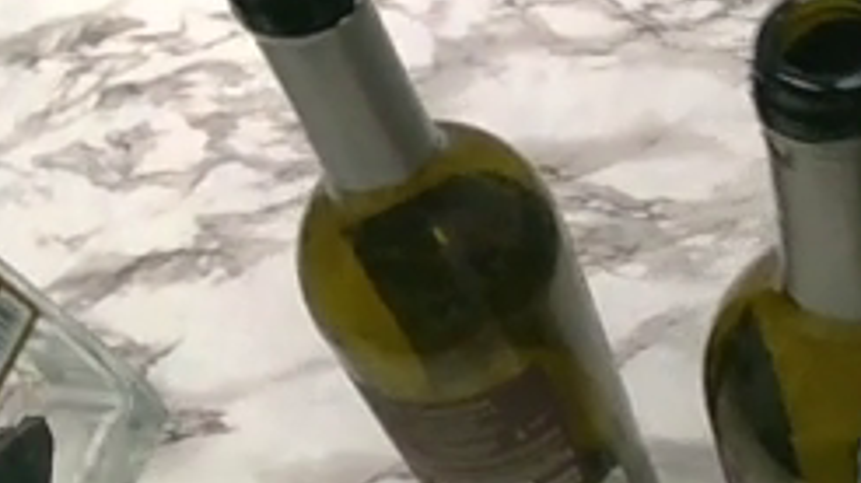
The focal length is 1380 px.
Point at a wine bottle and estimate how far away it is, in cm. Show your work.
Pixel: (442, 288)
Opposite edges: (310, 306), (546, 199)
Size in the image = sqrt((546 - 310)^2 + (306 - 199)^2) = 259 px
Actual size ≈ 6.8 cm
Depth = focal length * actual size / size in the image = 1380 * 6.8 / 259 = 36.2 cm
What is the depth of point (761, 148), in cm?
59.5
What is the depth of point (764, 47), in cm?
23.8
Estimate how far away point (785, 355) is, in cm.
29.8
